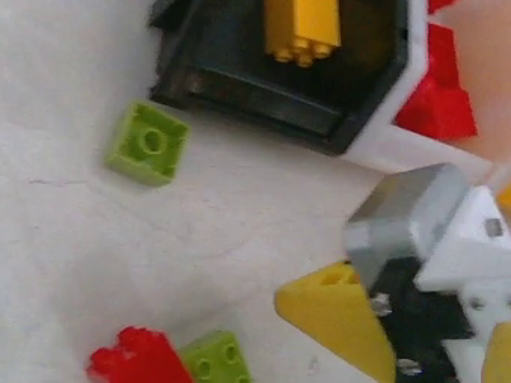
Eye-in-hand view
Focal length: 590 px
If you stood in front of the camera, facing it, which way, left or right, would you turn your head to look straight at the white bin located at column 499, row 20? left
Suppose the image is cut in two down the middle and only the right piece is saved. Is the lime green lego located at column 145, row 151 in the saved piece? no
